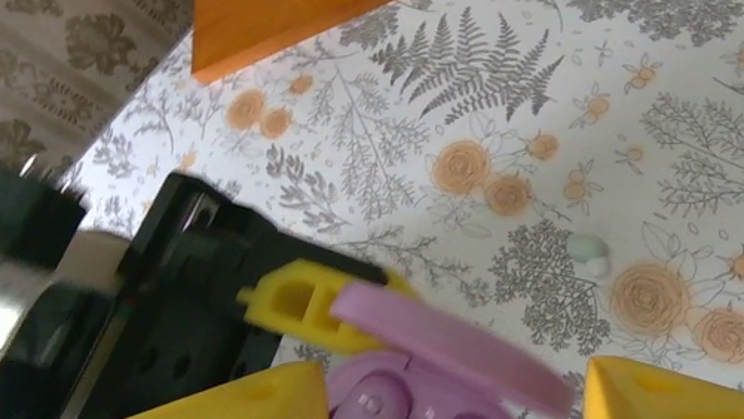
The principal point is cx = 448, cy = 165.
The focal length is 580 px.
where's the purple earbud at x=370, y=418 relative to the fingertips? xyz in cm, axes x right, y down, z forward
=> (-2.0, 2.5, 4.6)
